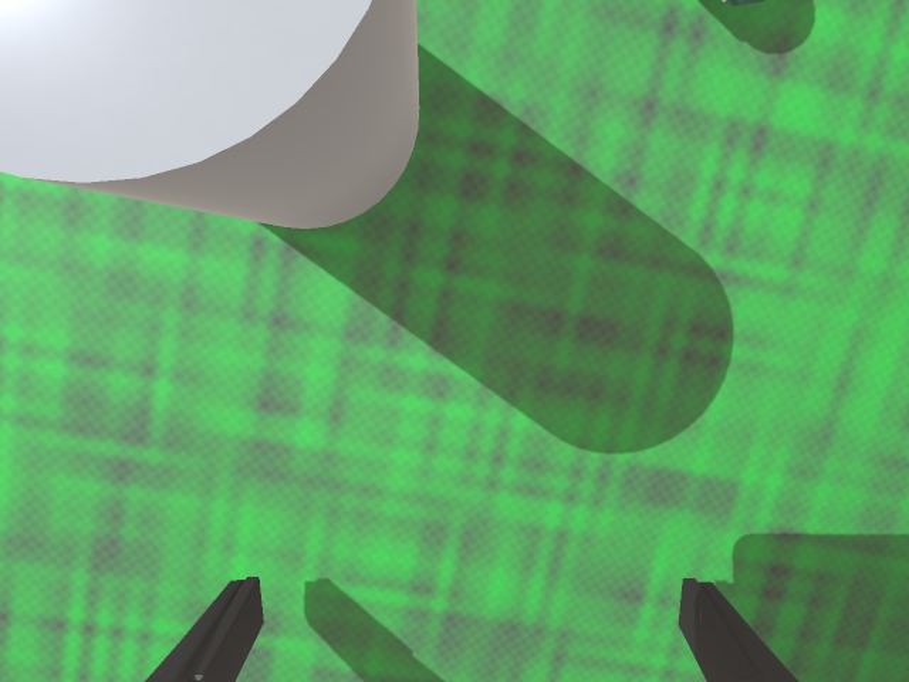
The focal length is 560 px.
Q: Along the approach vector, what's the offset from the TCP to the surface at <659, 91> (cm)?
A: About 2.5 centimetres along the axis.
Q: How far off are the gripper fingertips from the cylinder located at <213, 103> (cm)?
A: 9.3 centimetres.
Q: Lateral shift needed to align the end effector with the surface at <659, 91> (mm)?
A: 35 millimetres right, roughly.
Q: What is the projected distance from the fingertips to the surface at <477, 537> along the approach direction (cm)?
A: Close to 1.5 centimetres.
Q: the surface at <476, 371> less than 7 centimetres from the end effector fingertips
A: yes
